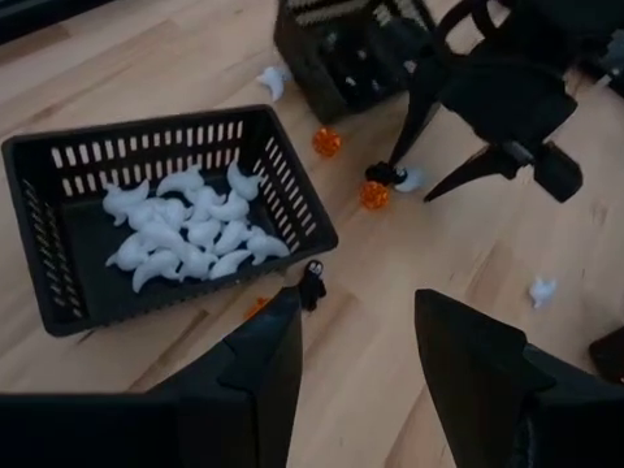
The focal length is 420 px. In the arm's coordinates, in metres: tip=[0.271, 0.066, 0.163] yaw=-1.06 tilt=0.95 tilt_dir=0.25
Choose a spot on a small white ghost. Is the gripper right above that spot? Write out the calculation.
Small white ghost: pixel (161, 264)
Where the gripper would land: (247, 414)
Gap right in the picture ≈ -0.064 m
Gap up in the picture ≈ 0.078 m
Picture right, in the arm's axes = (cos(yaw), sin(yaw)) = (cos(-1.06), sin(-1.06)) = (0.489, -0.872)
Picture up, in the arm's axes = (-sin(yaw), cos(yaw)) = (0.872, 0.489)
Move = gap right × picture right + gap up × picture up = -0.064 × (0.489, -0.872) + 0.078 × (0.872, 0.489) = (0.037, 0.094) m
Target = tip + move = (0.271, 0.066) + (0.037, 0.094) = (0.308, 0.160) m
Distance to move = √(0.037² + 0.094²) = 0.101 m
Lined up (within 0.02 m)? 0.101 ≥ 0.02, so no
